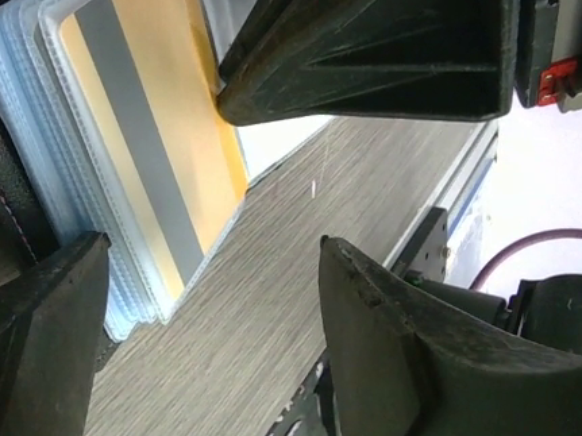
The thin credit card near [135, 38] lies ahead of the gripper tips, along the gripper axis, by 0.03m.
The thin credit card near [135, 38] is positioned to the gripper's left.
